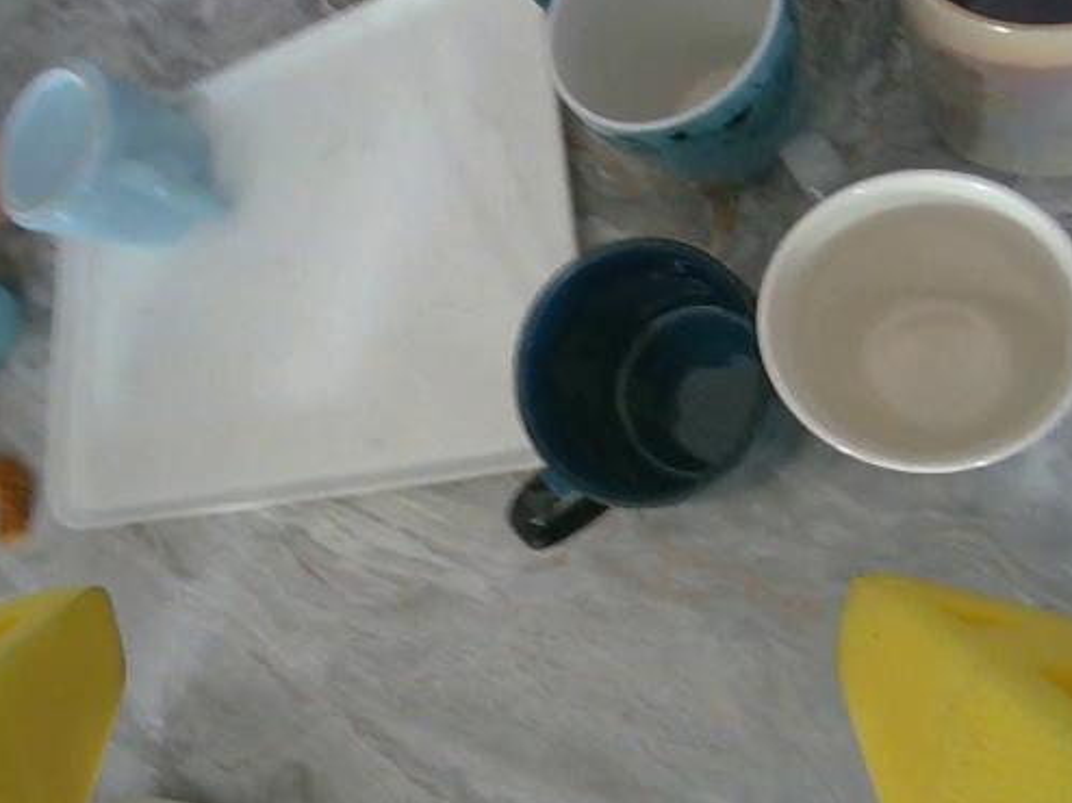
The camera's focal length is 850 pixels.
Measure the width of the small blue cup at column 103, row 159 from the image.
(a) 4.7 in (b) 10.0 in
a
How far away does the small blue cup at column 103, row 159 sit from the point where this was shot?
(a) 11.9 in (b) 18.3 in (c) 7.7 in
b
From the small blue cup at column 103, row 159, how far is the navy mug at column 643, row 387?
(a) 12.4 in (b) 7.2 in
a
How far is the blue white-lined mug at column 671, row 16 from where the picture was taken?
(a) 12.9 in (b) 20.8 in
a
